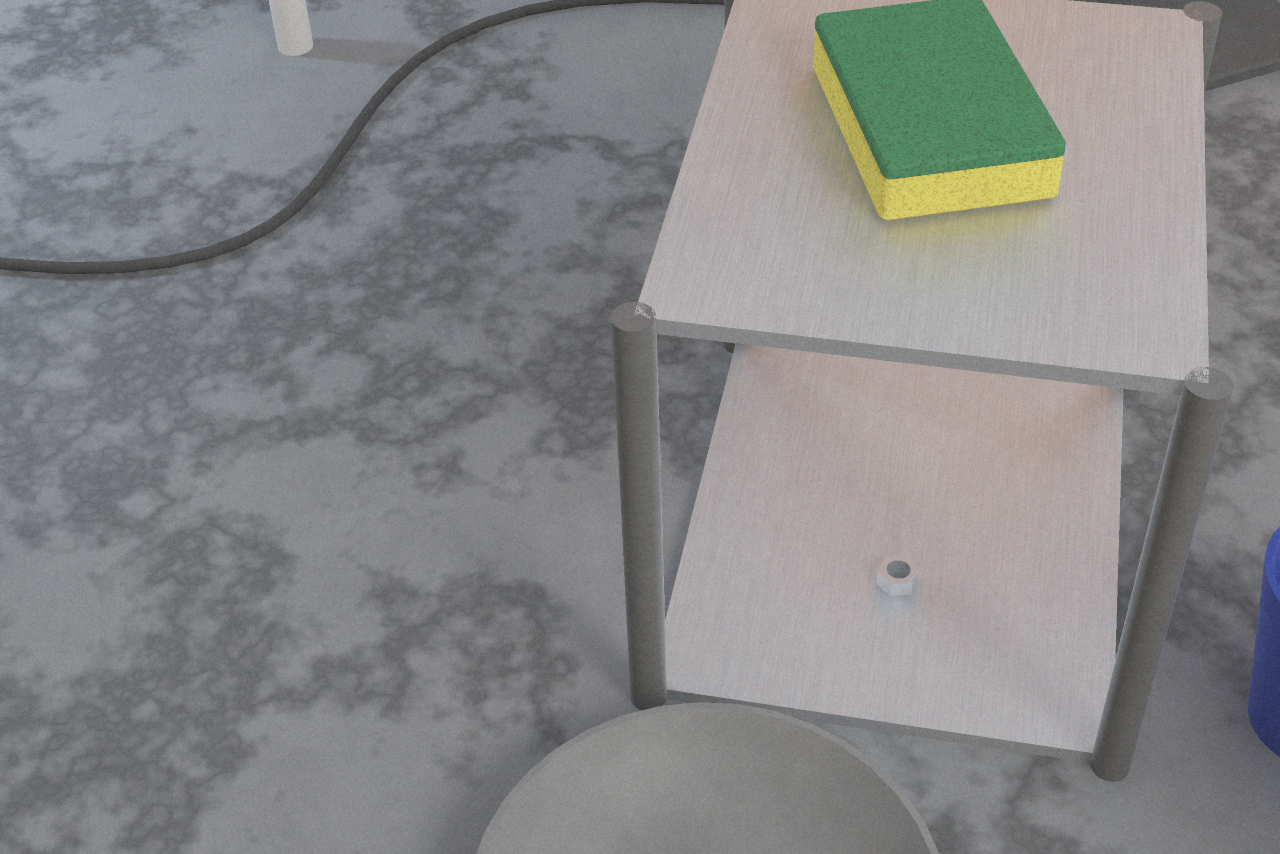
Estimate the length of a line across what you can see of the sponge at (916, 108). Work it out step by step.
Real size ~ 7.4 cm
Endpoints: (836, 119), (1036, 92)
Apparent size = sqrt((1036 - 836)**2 + (119 - 92)**2) = 202 px
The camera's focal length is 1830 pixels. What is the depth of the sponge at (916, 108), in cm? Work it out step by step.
Depth = focal length * real size / apparent size = 1830 * 7.4 / 202 = 67.0 cm
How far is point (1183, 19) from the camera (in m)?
0.751
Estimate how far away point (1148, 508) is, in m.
0.847
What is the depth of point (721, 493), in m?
0.852
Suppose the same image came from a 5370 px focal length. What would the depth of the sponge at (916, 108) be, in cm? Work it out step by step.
Depth = focal length * real size / apparent size = 5370 * 7.4 / 202 = 196.7 cm
